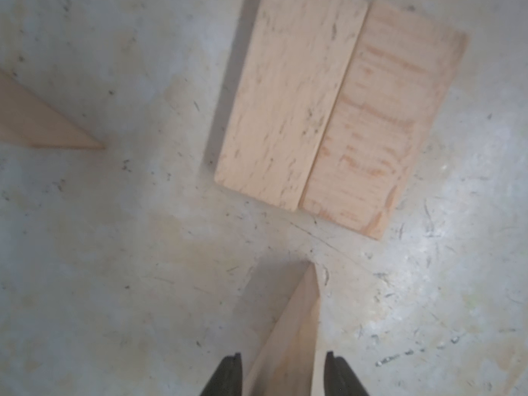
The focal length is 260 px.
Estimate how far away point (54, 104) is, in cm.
9.0
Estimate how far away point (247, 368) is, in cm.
10.7
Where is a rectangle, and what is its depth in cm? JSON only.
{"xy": [408, 53], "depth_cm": 7.1}
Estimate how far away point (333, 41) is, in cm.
7.3
